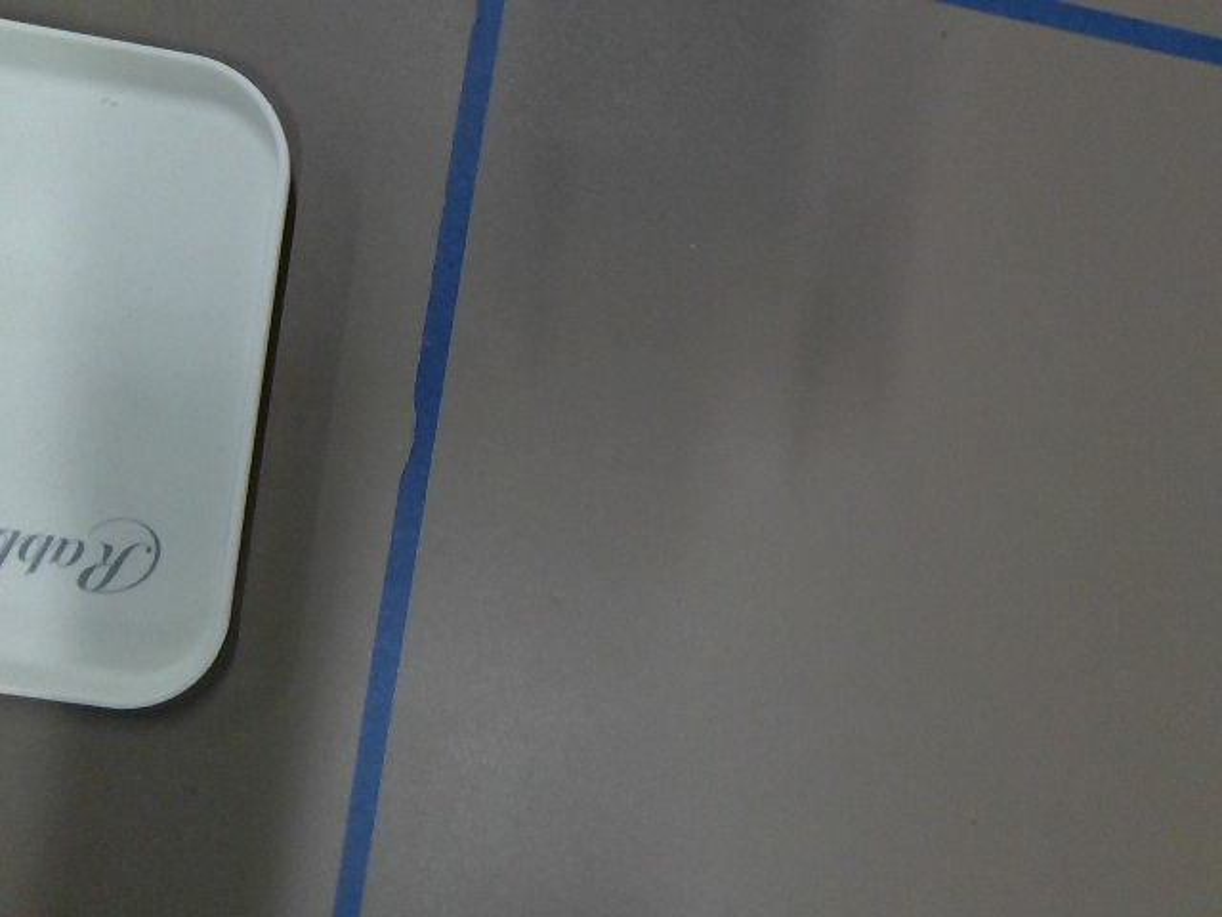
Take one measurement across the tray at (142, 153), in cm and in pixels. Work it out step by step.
True span: about 22.7 cm
Edge pixels: (144, 48), (144, 705)
Apparent span = 705 - 48 = 657 px
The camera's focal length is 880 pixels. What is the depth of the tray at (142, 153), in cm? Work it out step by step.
Distance = focal length * true span / apparent span = 880 * 22.7 / 657 = 30.4 cm
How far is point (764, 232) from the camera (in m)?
0.324
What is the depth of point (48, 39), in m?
0.294
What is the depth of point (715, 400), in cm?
32.7
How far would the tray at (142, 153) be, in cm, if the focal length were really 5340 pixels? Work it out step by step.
Distance = focal length * true span / apparent span = 5340 * 22.7 / 657 = 184.5 cm
